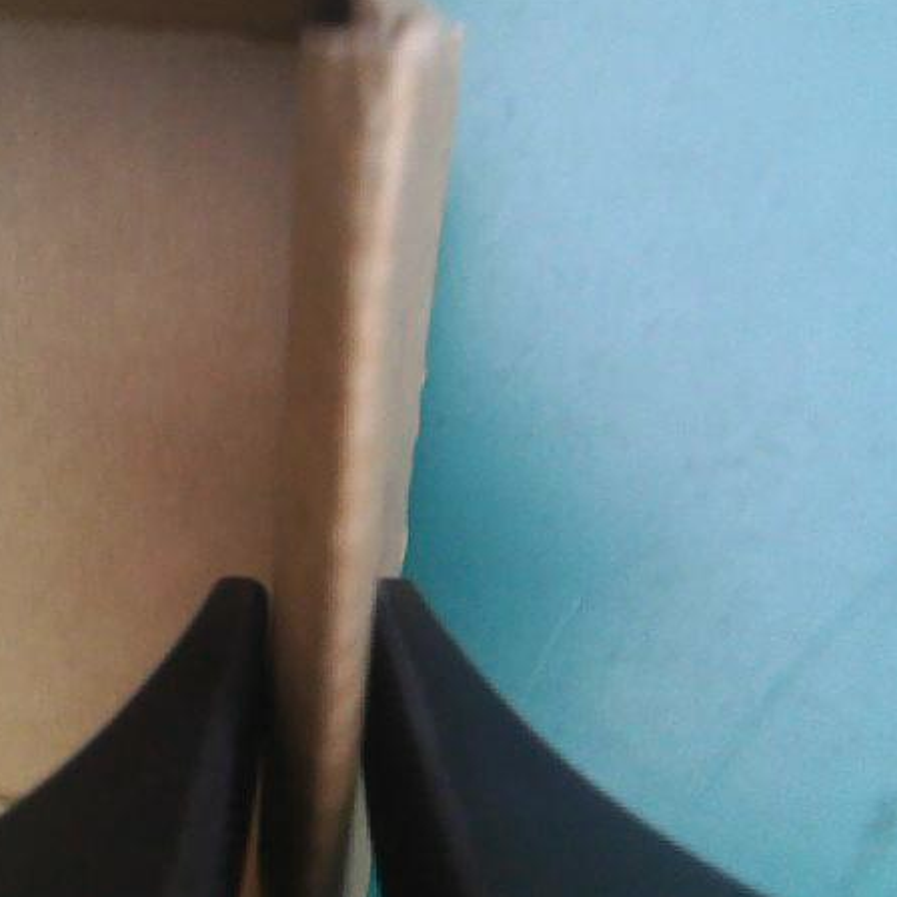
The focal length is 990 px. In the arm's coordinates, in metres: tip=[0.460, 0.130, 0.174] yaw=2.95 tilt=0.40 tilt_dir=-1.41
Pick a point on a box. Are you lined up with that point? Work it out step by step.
Box: at (51, 247)
Where the gripper would land: (369, 546)
Error right in the picture ≈ -0.061 m
Error up in the picture ≈ 0.059 m
Picture right, in the arm's axes = (cos(yaw), sin(yaw)) = (cos(2.95), sin(2.95)) = (-0.982, 0.190)
Picture up, in the arm's axes = (-sin(yaw), cos(yaw)) = (-0.190, -0.982)
Move = error right × picture right + error up × picture up = -0.061 × (-0.982, 0.190) + 0.059 × (-0.190, -0.982) = (0.049, -0.070) m
Target = tip + move = (0.460, 0.130) + (0.049, -0.070) = (0.509, 0.060) m
Length of the move = √(0.049² + (-0.070)²) = 0.085 m
Lined up (within 0.02 m)? 0.085 ≥ 0.02, so no
